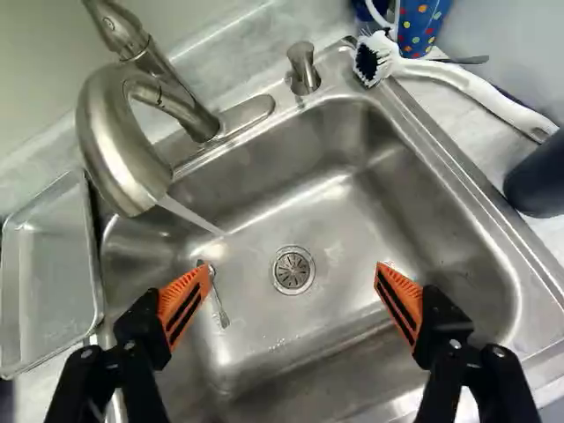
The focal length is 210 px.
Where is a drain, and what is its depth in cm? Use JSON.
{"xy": [294, 266], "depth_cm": 50.9}
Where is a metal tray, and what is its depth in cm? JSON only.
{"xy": [51, 301], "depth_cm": 34.2}
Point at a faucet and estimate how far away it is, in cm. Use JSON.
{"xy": [306, 79], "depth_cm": 35.0}
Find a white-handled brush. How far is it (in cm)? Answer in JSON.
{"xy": [379, 61], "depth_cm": 29.3}
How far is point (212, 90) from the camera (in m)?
0.393
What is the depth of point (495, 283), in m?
0.249
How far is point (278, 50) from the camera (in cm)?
38.0
